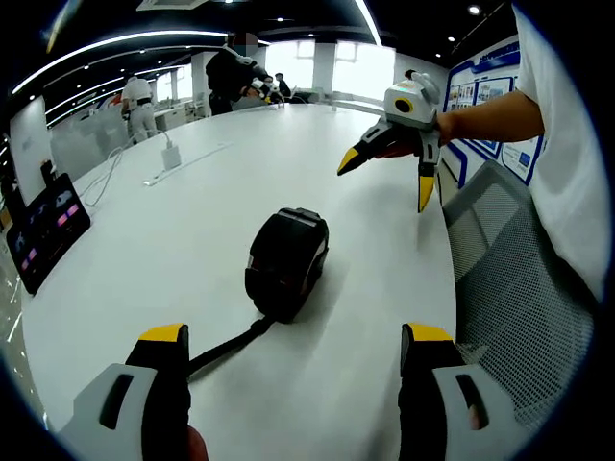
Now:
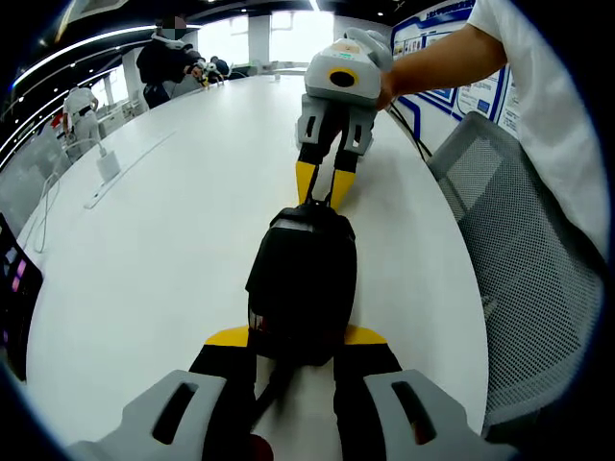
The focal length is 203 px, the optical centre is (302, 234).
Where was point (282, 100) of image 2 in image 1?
[337, 132]
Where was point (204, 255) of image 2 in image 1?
[237, 237]
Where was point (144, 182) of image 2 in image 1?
[202, 177]
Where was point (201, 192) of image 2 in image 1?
[247, 195]
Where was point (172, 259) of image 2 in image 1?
[213, 235]
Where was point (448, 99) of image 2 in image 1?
[493, 150]
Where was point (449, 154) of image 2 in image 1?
[465, 198]
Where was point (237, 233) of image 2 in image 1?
hidden
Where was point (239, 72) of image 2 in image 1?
[300, 97]
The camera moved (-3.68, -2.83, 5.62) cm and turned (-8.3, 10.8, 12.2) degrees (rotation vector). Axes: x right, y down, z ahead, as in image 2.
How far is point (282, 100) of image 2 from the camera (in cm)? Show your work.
Same point in image 1: (337, 132)
Lens distortion: too large to triangulate
Estimated depth ≈ 59.8 cm
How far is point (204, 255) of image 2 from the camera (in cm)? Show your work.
Same point in image 1: (237, 237)
Lens distortion: too large to triangulate
Estimated depth ≈ 17.7 cm
